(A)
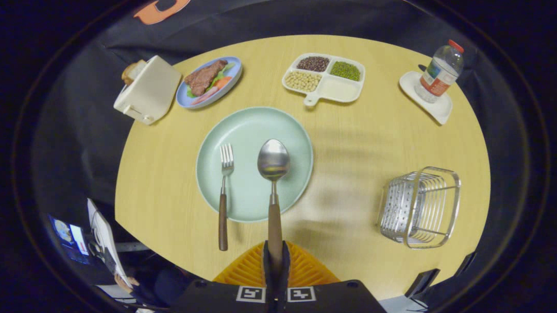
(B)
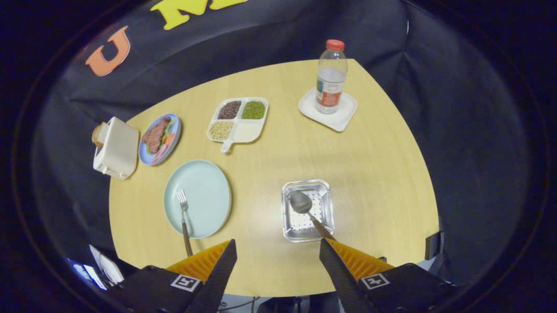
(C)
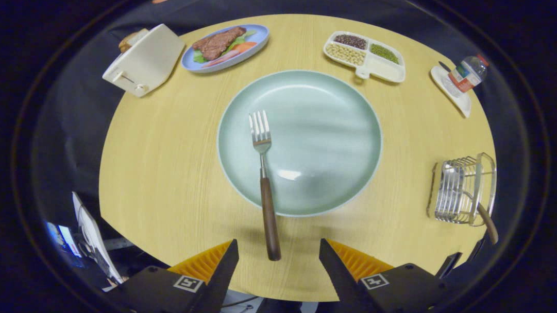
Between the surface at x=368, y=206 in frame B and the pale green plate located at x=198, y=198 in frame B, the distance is 38.6 centimetres.
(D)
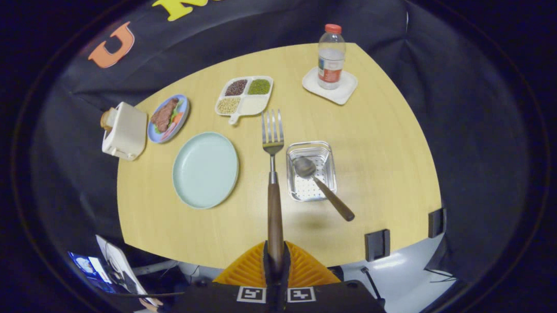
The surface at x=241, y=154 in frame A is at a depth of 28.5 centimetres.
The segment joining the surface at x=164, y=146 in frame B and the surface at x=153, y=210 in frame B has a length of 23.2 centimetres.
